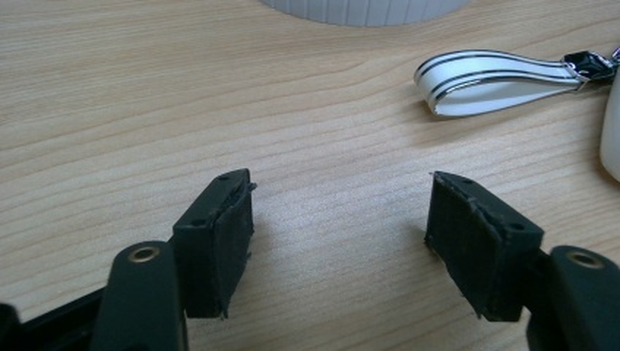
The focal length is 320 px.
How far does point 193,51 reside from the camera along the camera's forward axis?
15.2 cm

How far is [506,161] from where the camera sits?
0.397ft

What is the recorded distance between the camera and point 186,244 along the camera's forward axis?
0.065 metres

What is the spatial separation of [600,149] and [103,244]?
0.180 m

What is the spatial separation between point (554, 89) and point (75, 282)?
193mm

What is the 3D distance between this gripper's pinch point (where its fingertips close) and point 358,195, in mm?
8

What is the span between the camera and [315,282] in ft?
0.322

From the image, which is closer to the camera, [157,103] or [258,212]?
[258,212]

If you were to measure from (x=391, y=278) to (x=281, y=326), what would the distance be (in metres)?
0.036

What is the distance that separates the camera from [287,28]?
16.2 centimetres

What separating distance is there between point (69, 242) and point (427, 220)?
118mm

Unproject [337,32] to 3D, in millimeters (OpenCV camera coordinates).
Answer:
(14, -72, 160)

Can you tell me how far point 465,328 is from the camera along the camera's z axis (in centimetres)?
9.2

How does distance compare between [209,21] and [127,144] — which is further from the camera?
[209,21]

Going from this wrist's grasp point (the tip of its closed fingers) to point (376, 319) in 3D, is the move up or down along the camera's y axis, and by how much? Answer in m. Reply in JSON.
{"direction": "down", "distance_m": 0.035}

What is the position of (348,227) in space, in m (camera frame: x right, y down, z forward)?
(0.013, 0.017, 0.107)

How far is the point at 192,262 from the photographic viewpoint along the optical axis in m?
0.066

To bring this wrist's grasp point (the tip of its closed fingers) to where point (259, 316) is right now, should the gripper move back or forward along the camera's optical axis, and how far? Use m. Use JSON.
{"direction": "back", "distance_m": 0.020}

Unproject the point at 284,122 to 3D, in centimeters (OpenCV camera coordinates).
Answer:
(-1.1, -2.2, 13.1)

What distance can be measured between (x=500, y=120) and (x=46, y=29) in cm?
22.2

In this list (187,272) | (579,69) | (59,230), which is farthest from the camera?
(579,69)

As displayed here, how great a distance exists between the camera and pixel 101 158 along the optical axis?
0.396ft

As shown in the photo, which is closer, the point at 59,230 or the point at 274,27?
the point at 59,230

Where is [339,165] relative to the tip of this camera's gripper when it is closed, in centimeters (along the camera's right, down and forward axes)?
(0.2, -1.1, 0.6)

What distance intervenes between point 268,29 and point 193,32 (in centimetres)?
3.8

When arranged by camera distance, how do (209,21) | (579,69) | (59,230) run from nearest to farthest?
(59,230) → (579,69) → (209,21)

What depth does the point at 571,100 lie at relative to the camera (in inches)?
5.42
